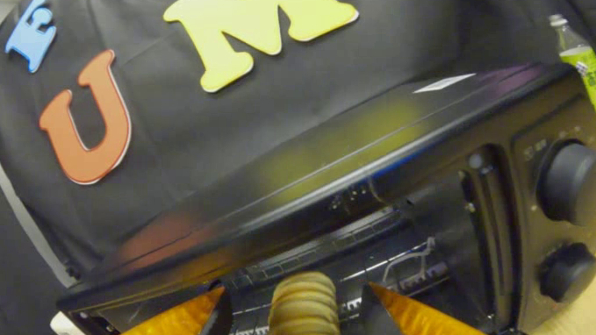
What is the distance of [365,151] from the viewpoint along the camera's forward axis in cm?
9.6

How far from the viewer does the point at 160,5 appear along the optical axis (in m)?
0.52

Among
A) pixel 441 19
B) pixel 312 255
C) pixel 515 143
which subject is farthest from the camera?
pixel 441 19

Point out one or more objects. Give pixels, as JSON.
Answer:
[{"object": "toaster oven", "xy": [341, 167]}]

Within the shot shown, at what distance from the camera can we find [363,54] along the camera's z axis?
1.533ft

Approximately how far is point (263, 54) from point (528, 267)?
0.52m

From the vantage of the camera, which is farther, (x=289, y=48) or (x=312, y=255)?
(x=289, y=48)

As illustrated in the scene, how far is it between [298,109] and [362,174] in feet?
1.40

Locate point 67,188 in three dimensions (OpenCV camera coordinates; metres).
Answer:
(-0.576, 0.045, 0.546)

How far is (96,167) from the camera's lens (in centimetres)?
53.5

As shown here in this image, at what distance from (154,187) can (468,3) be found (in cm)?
79.7

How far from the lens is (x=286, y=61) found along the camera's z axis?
1.597ft

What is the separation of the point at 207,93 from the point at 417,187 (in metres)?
0.51

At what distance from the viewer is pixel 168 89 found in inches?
20.31

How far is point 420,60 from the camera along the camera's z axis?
45.4 centimetres

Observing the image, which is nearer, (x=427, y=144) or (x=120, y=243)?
(x=427, y=144)

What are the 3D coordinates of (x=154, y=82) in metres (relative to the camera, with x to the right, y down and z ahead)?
(-0.292, -0.206, 0.519)

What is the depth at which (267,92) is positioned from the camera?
1.614 feet
